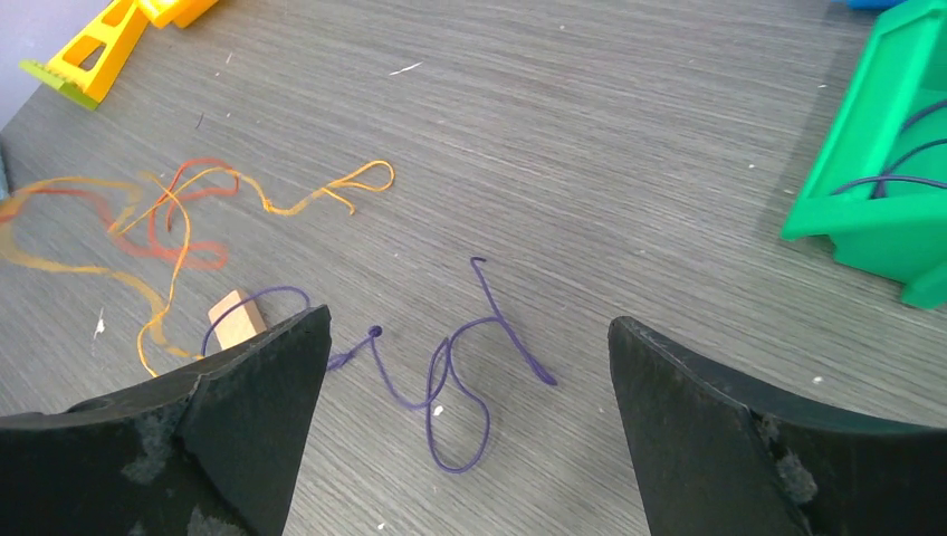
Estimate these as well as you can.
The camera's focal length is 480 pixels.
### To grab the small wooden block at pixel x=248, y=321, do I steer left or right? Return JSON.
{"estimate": "left"}

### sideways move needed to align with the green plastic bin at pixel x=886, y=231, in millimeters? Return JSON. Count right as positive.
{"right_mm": 150}

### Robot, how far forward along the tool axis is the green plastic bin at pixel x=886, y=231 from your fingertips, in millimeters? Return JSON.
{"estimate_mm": 38}

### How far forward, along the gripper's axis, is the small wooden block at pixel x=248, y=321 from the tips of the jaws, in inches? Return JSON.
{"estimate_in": 3.1}

